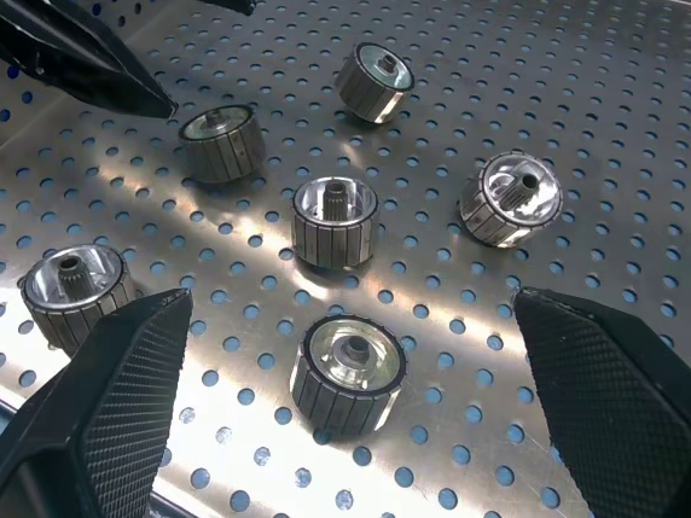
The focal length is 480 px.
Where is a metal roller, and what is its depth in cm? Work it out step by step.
Position in the image: (82, 283)
Edge pixels: (37, 325), (115, 253)
Apparent size = √((115 − 37)² + (325 − 253)²) = 106 px
Physical size ≈ 3.7 cm
Distance from the camera = focal length × physical size ÷ apparent size = 480 × 3.7 ÷ 106 = 16.8 cm
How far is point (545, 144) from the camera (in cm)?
26.9
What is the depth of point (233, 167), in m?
0.222
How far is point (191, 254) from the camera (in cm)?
21.7
